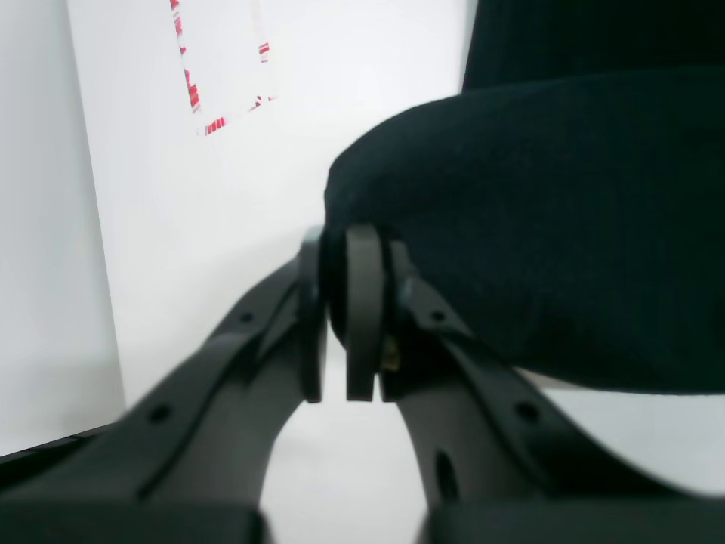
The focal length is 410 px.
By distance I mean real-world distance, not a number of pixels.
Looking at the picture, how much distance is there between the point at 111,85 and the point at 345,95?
0.965 ft

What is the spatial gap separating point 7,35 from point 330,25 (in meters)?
0.378

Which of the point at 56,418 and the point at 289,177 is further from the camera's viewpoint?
the point at 56,418

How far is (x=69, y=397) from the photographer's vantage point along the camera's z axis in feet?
1.460

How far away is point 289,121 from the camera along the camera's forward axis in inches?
12.15

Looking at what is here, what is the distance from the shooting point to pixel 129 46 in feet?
1.338

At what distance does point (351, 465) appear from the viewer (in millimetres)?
266

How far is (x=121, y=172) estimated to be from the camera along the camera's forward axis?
1.344 feet

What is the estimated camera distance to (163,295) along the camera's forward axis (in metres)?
0.371

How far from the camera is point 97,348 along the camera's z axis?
1.542ft

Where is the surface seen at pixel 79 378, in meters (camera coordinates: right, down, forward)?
(-0.324, 0.121, 0.454)

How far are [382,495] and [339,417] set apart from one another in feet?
0.176

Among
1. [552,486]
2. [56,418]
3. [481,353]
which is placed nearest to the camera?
[552,486]

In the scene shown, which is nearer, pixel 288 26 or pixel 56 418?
pixel 288 26

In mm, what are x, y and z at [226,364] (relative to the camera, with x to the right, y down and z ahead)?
(-23, 16, 70)

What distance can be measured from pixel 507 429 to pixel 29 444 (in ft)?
1.748

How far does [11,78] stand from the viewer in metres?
0.417

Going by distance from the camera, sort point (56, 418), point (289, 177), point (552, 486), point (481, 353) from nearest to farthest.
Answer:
point (552, 486) < point (481, 353) < point (289, 177) < point (56, 418)

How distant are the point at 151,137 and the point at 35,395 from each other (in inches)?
11.75

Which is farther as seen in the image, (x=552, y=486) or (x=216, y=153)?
(x=216, y=153)

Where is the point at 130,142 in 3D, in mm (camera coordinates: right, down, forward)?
(-233, -130, 403)

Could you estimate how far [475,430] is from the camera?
66 millimetres

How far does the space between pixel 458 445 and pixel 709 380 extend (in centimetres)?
14.1
